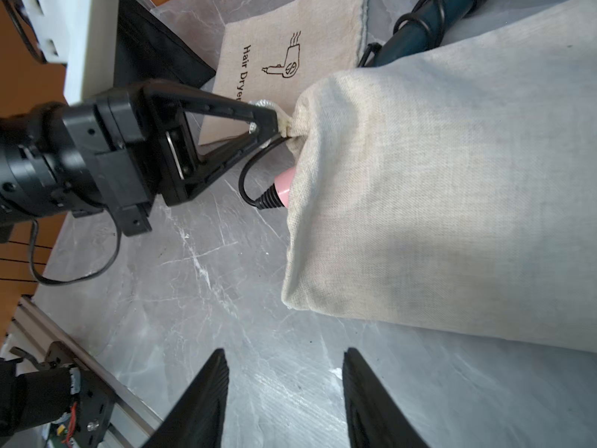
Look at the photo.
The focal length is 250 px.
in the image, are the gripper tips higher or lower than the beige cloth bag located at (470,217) lower
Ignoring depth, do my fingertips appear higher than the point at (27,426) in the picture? yes
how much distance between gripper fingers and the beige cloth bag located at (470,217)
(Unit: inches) 5.2
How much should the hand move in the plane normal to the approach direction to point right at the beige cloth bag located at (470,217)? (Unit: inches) right: 4.3, up: 0.9
